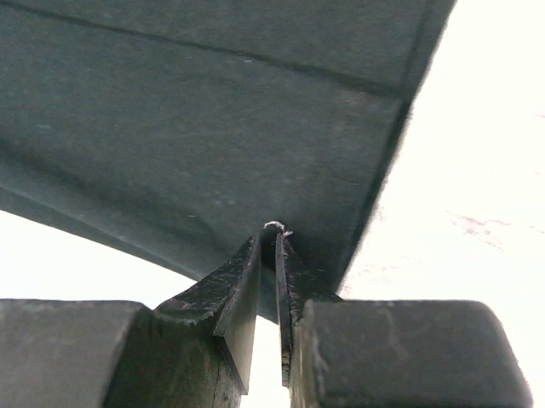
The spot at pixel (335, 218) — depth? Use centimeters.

The depth of the spot at pixel (335, 218) is 14.9 cm.

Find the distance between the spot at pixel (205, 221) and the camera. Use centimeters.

The camera sees the spot at pixel (205, 221) at a depth of 16.9 cm.

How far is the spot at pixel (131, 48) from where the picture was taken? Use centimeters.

Relative to the camera, the spot at pixel (131, 48) sits at a depth of 14.4 cm.

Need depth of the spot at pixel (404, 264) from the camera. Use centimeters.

The z-distance from the camera to the spot at pixel (404, 264) is 15.5 cm.

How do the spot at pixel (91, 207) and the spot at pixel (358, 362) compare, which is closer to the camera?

Weighing the spot at pixel (91, 207) against the spot at pixel (358, 362) for camera distance, the nearer is the spot at pixel (358, 362).

